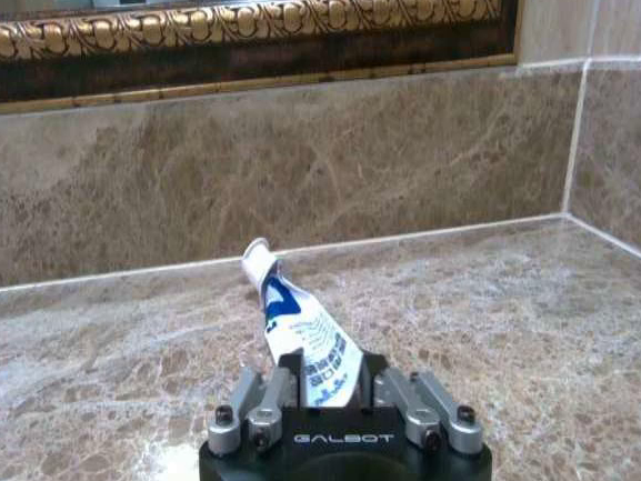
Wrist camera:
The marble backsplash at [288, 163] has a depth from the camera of 0.35 m.
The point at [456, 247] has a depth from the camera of 0.36 m.
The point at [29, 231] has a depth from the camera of 0.34 m.
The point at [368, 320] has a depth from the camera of 0.27 m.
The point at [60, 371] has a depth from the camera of 0.25 m.
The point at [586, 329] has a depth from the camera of 0.25 m.
